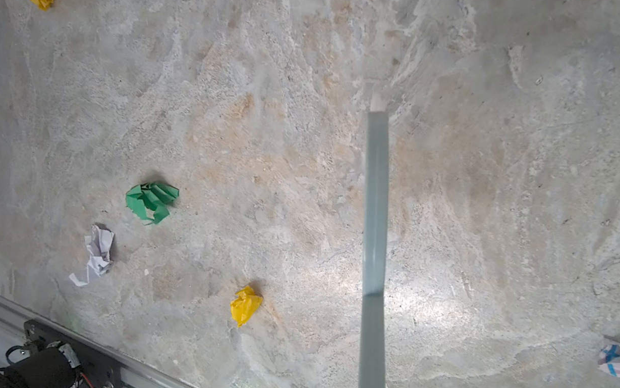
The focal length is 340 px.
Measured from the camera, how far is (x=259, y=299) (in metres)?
0.344

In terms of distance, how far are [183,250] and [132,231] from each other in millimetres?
79

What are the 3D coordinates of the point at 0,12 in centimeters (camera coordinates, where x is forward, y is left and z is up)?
(47.7, 34.4, 18.9)

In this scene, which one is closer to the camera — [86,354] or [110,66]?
[110,66]

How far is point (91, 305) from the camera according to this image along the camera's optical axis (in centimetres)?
50.2

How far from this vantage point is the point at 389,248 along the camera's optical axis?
271mm

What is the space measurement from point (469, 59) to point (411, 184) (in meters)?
0.088

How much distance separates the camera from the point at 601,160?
0.191 metres

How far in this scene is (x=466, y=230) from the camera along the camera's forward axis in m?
0.238

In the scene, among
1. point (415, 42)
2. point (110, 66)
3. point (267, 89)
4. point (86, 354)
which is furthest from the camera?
point (86, 354)

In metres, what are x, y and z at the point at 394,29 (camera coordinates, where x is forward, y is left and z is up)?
(0.249, -0.061, 0.107)

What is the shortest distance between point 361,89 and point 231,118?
128mm

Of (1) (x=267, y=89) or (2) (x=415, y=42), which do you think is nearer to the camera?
(2) (x=415, y=42)

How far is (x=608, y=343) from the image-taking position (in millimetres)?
196

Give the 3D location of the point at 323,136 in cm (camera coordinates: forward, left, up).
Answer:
(28.8, -1.3, 4.2)

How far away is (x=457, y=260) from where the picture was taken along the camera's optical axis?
24.4cm

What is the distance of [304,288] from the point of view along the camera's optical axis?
32.0 centimetres

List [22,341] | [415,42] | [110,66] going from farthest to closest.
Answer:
[22,341] > [110,66] > [415,42]

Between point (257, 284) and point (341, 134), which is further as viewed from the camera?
point (257, 284)

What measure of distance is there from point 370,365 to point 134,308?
44.8cm

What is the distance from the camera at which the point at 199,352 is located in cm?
40.9

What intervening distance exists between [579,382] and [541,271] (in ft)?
0.276

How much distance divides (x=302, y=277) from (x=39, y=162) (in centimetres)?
39.1
